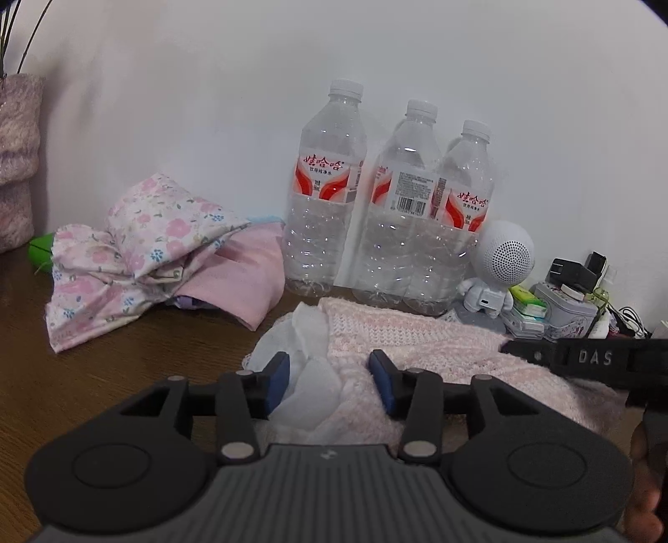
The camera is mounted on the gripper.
How far does the point at (68, 315) lie from the point of view of this shot?
[A] 175 millimeters [B] 352 millimeters
[A]
Please determine whether the point at (467, 309) is closer to the camera than the brown table at (125, 359).
[A] Yes [B] No
[B]
I want the depth gap: how far behind the pink cloth at (246, 275) is the white speaker at (500, 263)?
[A] 167 millimeters [B] 52 millimeters [C] 93 millimeters [D] 300 millimeters
[B]
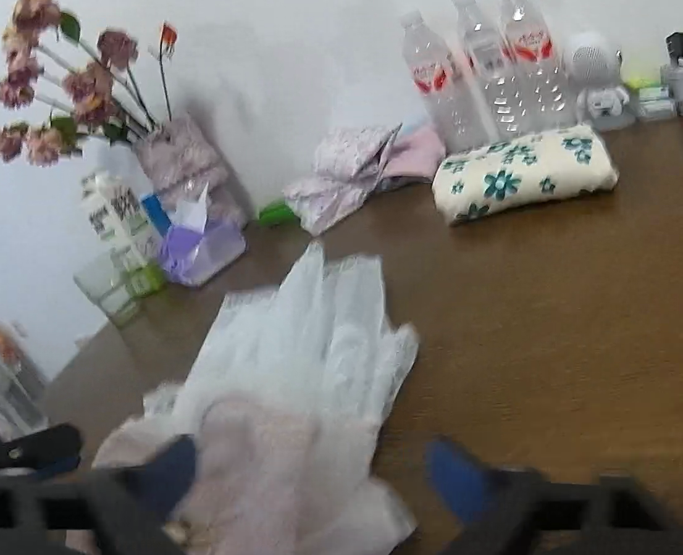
How far does the milk carton at (117, 216) lie from the point of view of this shot?
[A] 371 millimeters [B] 108 millimeters [C] 690 millimeters [D] 200 millimeters
[C]
Please determine whether the flower vase at (178, 161) is closer to the camera than the point at (102, 505).
[A] No [B] Yes
[A]
I want the depth gap: how far behind the folded floral cloth at (524, 173) is the purple tissue box at (197, 254)?
[A] 476 millimeters [B] 959 millimeters [C] 236 millimeters
[C]
